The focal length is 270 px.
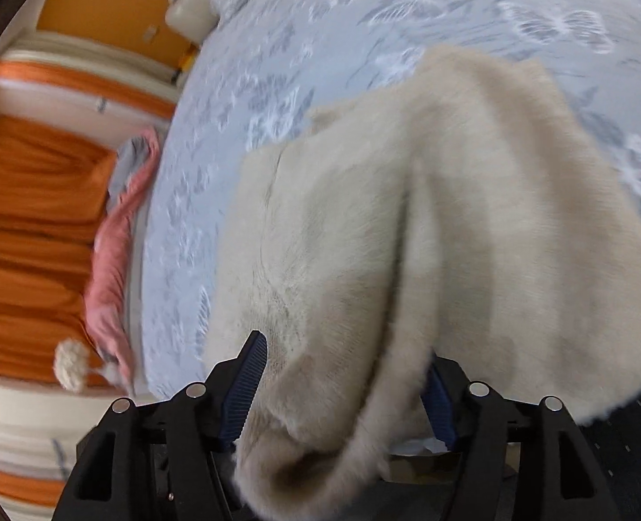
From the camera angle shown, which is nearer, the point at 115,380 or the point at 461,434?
the point at 461,434

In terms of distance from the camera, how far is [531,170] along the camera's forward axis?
0.11 metres

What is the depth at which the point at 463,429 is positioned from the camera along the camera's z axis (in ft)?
0.20

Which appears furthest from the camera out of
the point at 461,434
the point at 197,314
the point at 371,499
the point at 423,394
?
the point at 197,314

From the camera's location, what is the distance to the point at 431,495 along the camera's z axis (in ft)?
0.53

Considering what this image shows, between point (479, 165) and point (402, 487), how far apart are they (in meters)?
0.28

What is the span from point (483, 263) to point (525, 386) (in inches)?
2.71

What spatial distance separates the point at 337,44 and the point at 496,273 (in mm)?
352

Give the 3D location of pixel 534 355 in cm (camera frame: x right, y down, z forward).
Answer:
(10.4, 4.6, 9.9)

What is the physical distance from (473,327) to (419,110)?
136 mm

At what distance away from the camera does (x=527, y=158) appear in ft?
0.37

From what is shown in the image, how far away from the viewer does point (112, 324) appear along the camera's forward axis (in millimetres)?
1168

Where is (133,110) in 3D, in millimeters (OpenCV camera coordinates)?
(-1432, -1136, 1490)

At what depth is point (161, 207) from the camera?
2.250 feet

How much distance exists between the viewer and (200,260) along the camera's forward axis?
416 mm

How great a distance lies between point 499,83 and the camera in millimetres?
124

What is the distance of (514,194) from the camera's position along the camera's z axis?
11.8cm

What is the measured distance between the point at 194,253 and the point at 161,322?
0.765 feet

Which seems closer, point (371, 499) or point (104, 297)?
point (371, 499)

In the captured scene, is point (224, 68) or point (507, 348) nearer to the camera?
point (507, 348)

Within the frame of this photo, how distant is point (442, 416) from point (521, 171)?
131mm

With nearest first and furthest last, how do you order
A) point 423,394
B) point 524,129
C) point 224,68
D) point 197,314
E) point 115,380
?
1. point 423,394
2. point 524,129
3. point 197,314
4. point 224,68
5. point 115,380

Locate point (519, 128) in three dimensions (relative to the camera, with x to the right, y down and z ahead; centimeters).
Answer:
(11.5, -8.0, 11.6)
